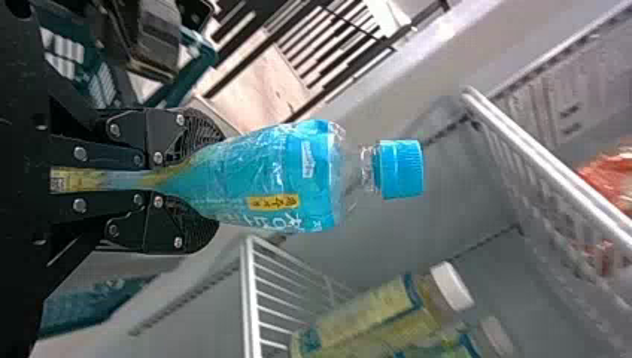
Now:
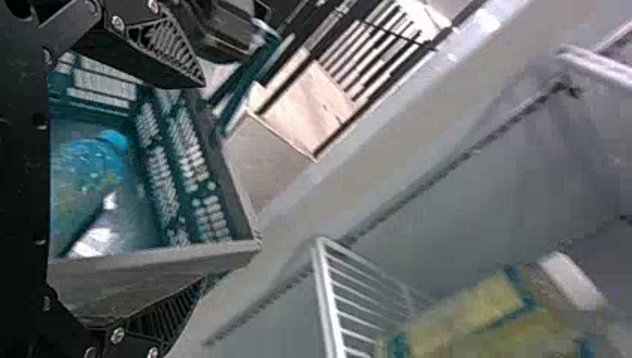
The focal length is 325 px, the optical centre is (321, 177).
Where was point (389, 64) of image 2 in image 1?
[347, 55]
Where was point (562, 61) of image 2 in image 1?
[463, 101]
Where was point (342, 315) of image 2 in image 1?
[261, 309]
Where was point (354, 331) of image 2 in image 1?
[271, 324]
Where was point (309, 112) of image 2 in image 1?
[261, 98]
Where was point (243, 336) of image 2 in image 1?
[172, 324]
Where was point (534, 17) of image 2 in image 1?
[445, 58]
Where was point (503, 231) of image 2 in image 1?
[418, 235]
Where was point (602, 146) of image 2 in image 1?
[498, 170]
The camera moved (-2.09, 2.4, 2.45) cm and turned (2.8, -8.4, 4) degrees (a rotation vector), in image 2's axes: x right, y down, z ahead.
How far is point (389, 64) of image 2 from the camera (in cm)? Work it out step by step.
Match in image 1: (347, 55)
Lens distortion: small
Without the rotation = (347, 55) rotated by (-2.8, 8.4, -4) degrees = (387, 67)
Disparity in y = 67 - 64 = 3 px, too small to triangulate
Depth ~ 334.6 cm
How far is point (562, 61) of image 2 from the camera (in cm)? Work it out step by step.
Match in image 1: (463, 101)
Lens distortion: small
Without the rotation = (463, 101) rotated by (-2.8, 8.4, -4) degrees = (516, 100)
Disparity in x = 516 - 562 = -46 px
Pixels from centre = 516 - 321 = 195 px
Depth = (focal length * move right - pixels from centre * move ahead) / disparity = (325 * (-2.09) - 195 * 2.45) / (-46) = (-679.25 - 477.75) / (-46) = -1157 / (-46) = 25.2 cm
